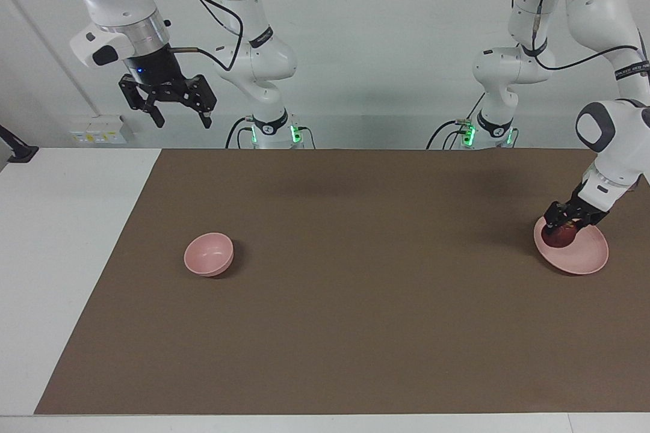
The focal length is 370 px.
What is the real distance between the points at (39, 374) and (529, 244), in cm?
121.1
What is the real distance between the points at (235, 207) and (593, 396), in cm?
102.3
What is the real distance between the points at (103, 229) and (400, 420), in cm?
94.6
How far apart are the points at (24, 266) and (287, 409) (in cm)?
80.4
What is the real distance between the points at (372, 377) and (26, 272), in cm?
92.9
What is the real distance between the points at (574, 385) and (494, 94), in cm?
85.9
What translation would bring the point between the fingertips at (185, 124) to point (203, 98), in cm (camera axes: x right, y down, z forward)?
6.5, -2.9, -6.4
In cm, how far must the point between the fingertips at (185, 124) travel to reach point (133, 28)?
21.0
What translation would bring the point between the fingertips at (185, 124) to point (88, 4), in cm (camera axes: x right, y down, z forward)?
-2.0, -10.8, -21.5
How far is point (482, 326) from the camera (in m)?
0.890
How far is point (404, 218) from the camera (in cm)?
107.8
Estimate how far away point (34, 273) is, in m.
0.952
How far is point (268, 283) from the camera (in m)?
0.949
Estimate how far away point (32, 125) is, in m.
1.908
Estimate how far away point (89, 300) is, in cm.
90.9
